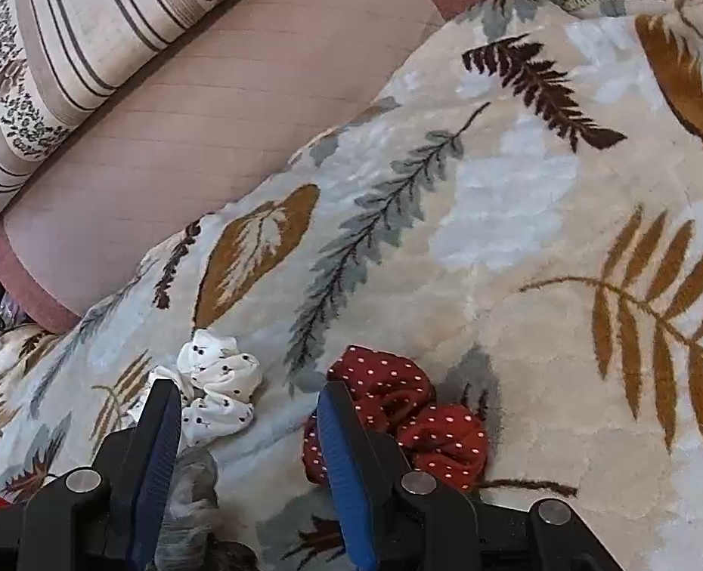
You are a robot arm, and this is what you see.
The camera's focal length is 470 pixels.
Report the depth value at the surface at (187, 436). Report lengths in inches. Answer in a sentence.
From the viewpoint of this photo, the surface at (187, 436) is 10.4 inches away.
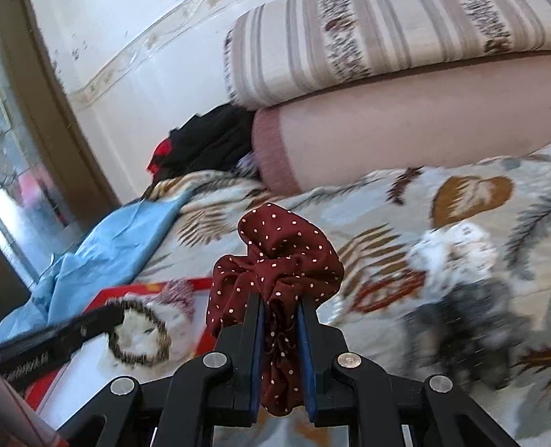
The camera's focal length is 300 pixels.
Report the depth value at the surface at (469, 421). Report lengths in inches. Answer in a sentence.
From the viewpoint of this photo, the surface at (469, 421) is 1.9 inches away.
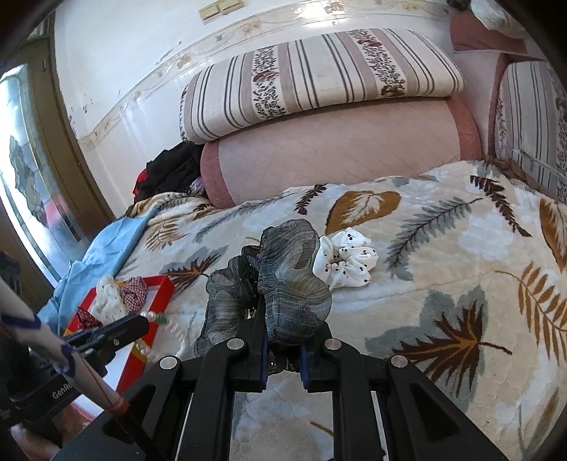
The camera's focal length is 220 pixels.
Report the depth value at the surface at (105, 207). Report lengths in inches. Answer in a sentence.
From the viewpoint of this photo, the surface at (105, 207) is 38.1 inches away.
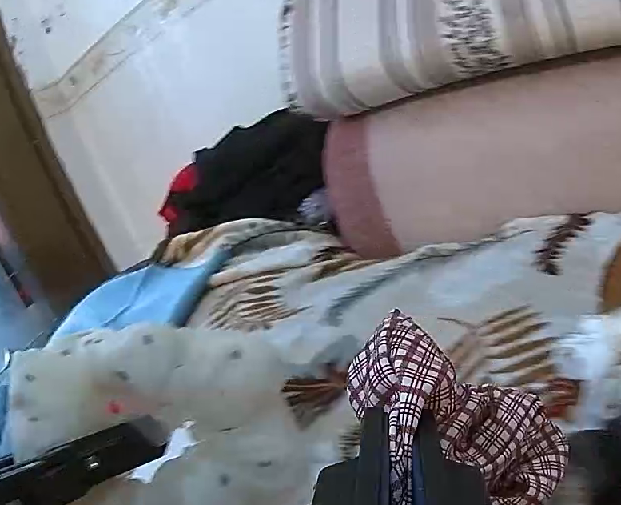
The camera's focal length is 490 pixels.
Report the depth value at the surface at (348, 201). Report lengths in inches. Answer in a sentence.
From the viewpoint of this photo, the surface at (348, 201) is 26.6 inches away.
